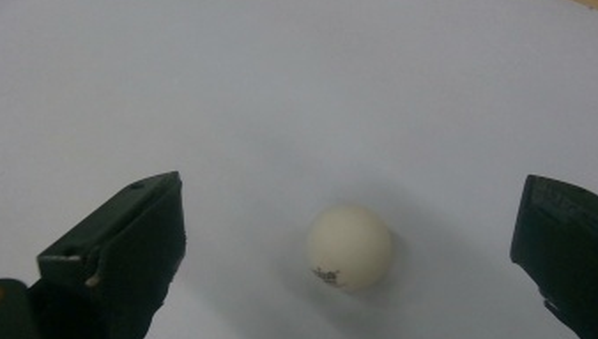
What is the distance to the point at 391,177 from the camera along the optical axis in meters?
0.223

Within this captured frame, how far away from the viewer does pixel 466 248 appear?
20.0cm

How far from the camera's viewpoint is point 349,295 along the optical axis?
190 mm

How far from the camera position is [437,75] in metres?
0.263

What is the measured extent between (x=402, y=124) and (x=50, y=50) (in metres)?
0.258

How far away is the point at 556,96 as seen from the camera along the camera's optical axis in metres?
0.250

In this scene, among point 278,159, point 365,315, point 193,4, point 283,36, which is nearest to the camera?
point 365,315

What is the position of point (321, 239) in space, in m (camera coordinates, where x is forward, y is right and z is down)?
(0.168, 0.010, 0.030)

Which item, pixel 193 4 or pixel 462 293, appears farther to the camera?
pixel 193 4

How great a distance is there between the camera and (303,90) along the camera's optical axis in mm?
258

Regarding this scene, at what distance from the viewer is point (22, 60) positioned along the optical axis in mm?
280

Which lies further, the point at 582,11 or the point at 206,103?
the point at 582,11

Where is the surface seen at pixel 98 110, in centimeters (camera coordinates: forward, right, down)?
(25.5, -13.1, -3.9)

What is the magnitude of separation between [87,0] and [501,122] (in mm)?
326

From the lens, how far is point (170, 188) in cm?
8.5

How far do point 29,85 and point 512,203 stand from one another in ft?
1.048

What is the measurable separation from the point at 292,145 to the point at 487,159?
0.117 meters

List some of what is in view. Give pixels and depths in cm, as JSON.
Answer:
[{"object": "ball", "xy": [347, 248], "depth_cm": 16.3}]
